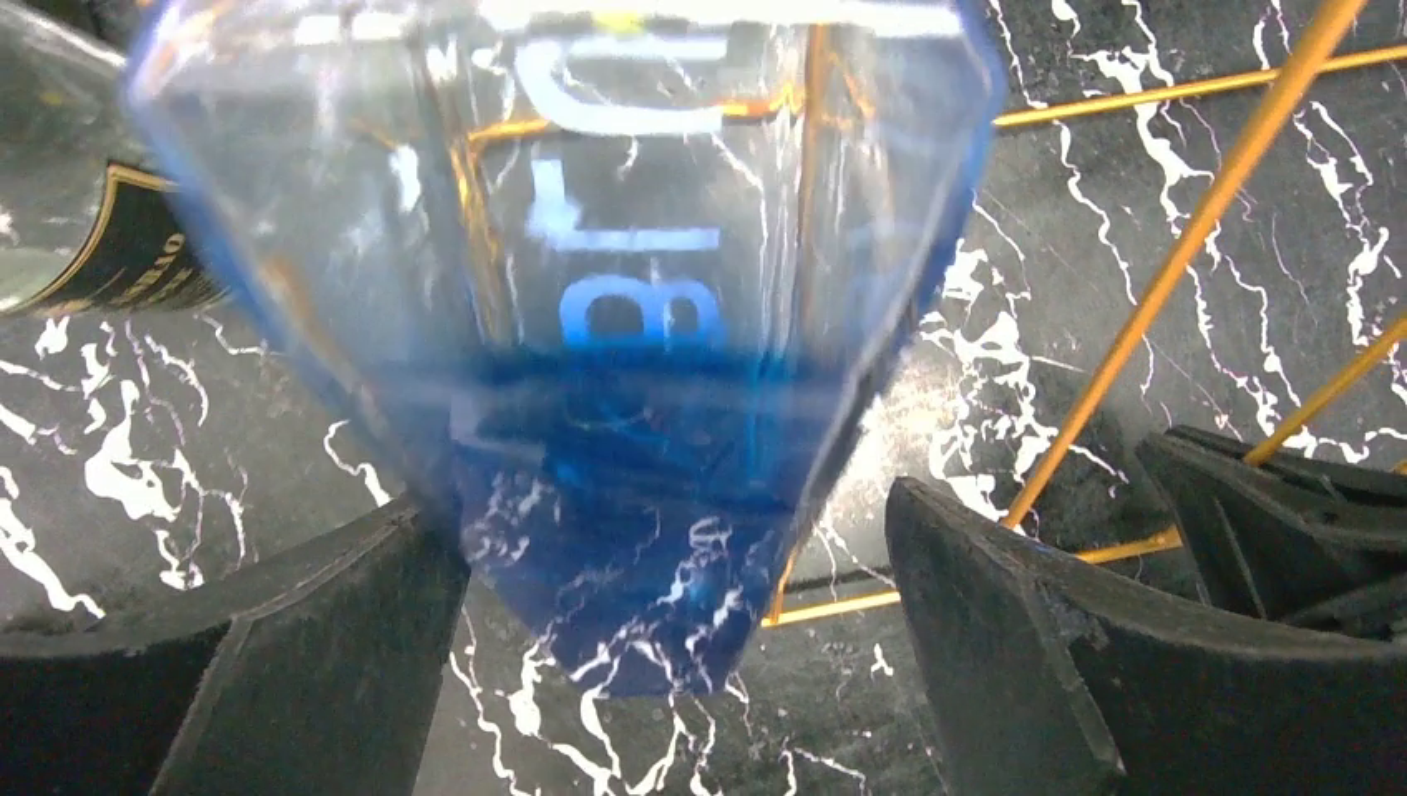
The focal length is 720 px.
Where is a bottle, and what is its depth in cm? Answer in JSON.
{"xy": [95, 247], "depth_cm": 18.1}
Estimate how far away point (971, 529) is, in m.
0.11
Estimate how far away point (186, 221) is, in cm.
20.8
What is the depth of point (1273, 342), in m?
0.31
